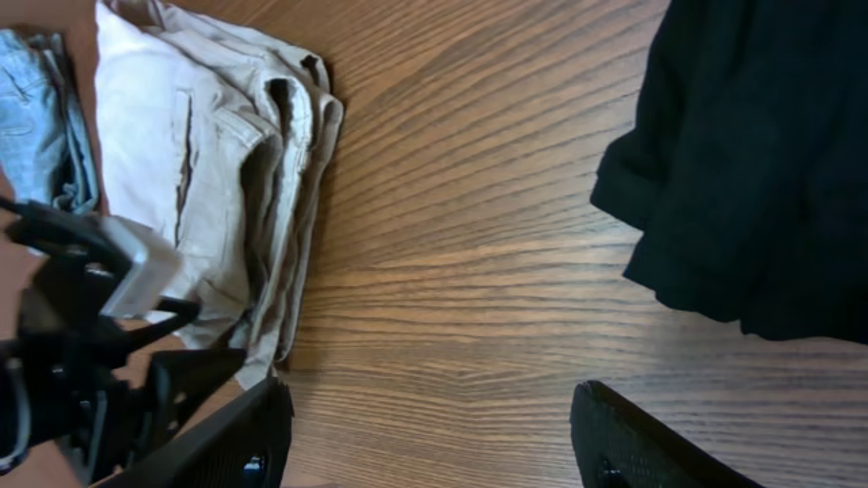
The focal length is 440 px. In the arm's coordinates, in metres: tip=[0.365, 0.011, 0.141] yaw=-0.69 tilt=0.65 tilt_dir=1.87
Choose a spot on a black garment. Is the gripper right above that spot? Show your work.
Black garment: pixel (734, 175)
Spot straight below the gripper: (593, 290)
Offset right in the picture: about 0.056 m
Offset up in the picture: about 0.054 m
Picture right, in the arm's axes = (cos(yaw), sin(yaw)) = (cos(-0.69), sin(-0.69)) = (0.771, -0.637)
Picture up, in the arm's axes = (-sin(yaw), cos(yaw)) = (0.637, 0.771)
Move = offset right * picture right + offset up * picture up = 0.056 * (0.771, -0.637) + 0.054 * (0.637, 0.771) = (0.078, 0.006) m
Target = tip + move = (0.365, 0.011) + (0.078, 0.006) = (0.443, 0.017) m
Length of the move = sqrt(0.078^2 + 0.006^2) = 0.078 m
Lined up (within 0.02 m)? 0.078 >= 0.02, so no
